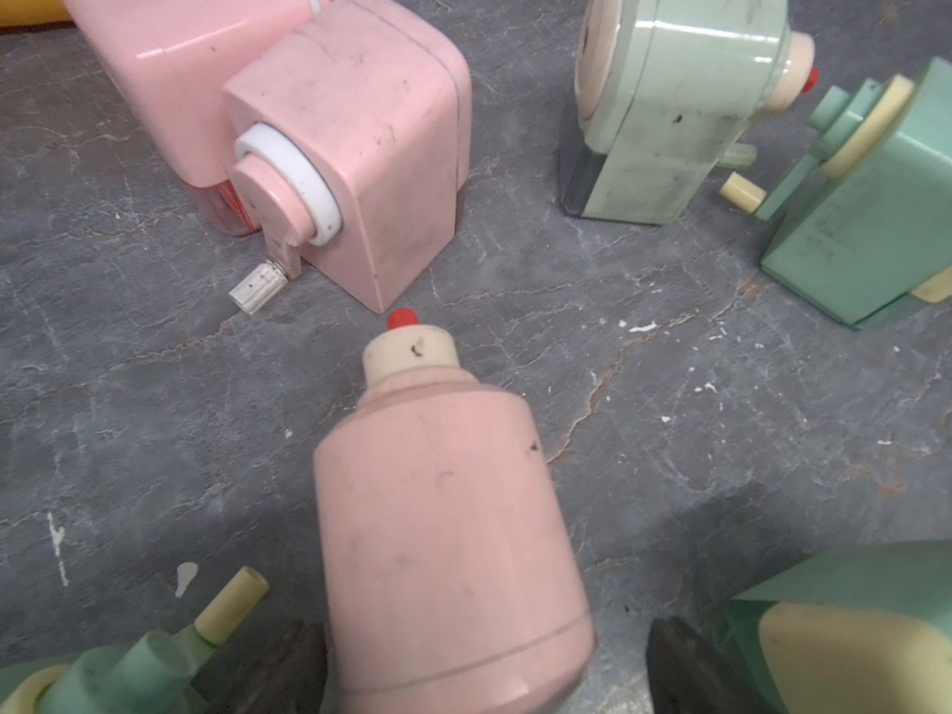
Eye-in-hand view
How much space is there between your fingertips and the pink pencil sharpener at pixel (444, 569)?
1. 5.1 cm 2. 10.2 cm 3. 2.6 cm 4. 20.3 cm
3.
